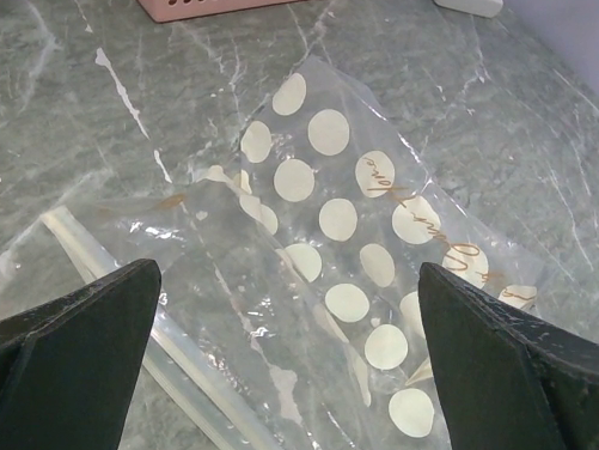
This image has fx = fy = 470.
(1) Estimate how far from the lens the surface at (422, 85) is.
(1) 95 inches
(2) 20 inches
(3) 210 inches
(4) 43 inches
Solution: 2
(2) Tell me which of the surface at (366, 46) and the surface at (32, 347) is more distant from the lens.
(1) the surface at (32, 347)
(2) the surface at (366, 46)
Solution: 2
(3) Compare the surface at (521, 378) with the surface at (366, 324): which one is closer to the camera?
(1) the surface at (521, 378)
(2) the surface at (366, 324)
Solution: 1
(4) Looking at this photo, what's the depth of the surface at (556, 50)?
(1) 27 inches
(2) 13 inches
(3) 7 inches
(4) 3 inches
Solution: 1
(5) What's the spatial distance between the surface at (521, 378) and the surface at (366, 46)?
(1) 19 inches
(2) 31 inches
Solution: 1
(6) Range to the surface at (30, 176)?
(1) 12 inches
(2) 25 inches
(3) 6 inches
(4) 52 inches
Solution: 1
